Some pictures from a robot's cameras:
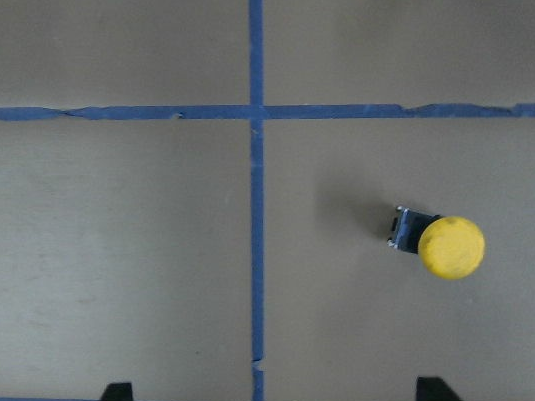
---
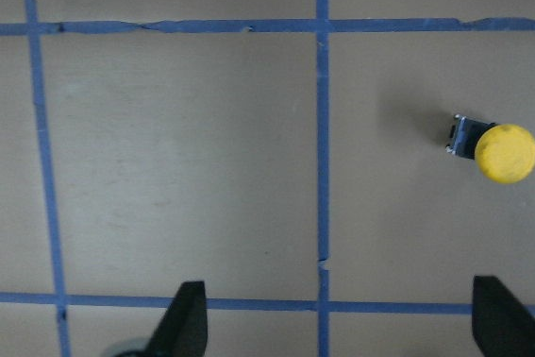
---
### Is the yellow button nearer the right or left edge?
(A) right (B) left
(A) right

